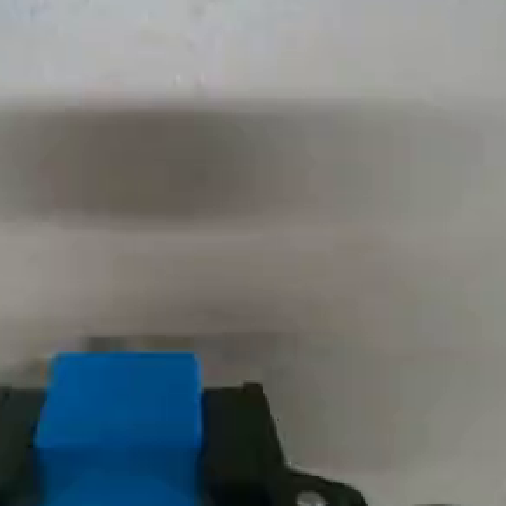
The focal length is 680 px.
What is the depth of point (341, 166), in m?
0.177
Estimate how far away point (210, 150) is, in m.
0.175
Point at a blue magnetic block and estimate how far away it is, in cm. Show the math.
Location: (117, 461)
Edge pixels: (39, 462), (198, 462)
Size in pixels = 198 - 39 = 159 px
True size ~ 2.9 cm
Depth = focal length * true size / size in pixels = 680 * 2.9 / 159 = 12.4 cm
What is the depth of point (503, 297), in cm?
18.5
